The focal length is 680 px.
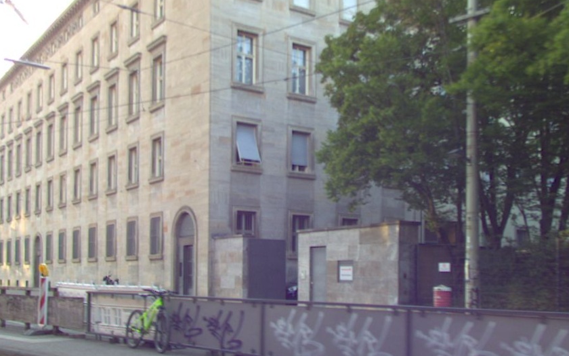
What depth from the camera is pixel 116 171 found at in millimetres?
41375

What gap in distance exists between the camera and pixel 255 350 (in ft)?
32.3

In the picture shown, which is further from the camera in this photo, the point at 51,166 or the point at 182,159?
the point at 51,166

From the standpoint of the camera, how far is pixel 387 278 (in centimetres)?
2207

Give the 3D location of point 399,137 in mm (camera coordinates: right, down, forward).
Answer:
(3171, -1071, 19164)

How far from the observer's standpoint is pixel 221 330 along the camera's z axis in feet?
34.2

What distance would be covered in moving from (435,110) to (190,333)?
1123 cm

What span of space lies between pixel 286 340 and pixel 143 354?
2803 mm

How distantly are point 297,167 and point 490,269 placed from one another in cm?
1625

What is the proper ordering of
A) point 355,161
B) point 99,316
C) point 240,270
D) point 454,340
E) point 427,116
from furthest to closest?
point 240,270
point 355,161
point 427,116
point 99,316
point 454,340

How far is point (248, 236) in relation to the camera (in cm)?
2952

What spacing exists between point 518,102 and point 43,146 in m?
46.3

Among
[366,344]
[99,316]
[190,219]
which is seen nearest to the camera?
[366,344]

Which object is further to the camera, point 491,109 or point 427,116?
point 427,116

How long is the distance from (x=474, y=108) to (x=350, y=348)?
11.6m

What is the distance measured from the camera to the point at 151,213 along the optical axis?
36.8 meters

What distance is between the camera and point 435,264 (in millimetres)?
22580

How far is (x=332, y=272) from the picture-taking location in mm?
24360

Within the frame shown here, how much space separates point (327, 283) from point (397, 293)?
3.80m

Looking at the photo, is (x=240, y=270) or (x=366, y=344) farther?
(x=240, y=270)

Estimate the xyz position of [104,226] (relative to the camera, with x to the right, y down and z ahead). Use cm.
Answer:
(-1148, 298, 4256)

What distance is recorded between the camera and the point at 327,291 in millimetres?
24463

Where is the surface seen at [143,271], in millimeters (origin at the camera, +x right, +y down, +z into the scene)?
(-7856, 5060, 37050)
